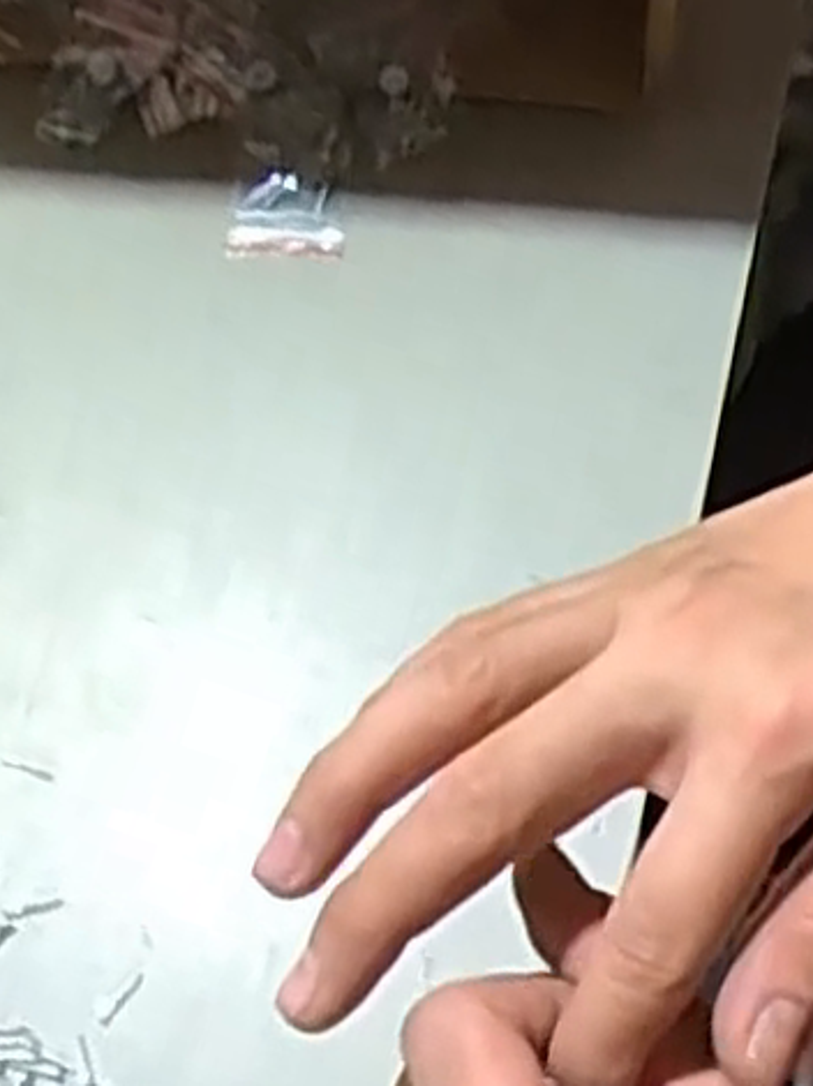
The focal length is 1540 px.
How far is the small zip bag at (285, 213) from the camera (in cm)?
53.0
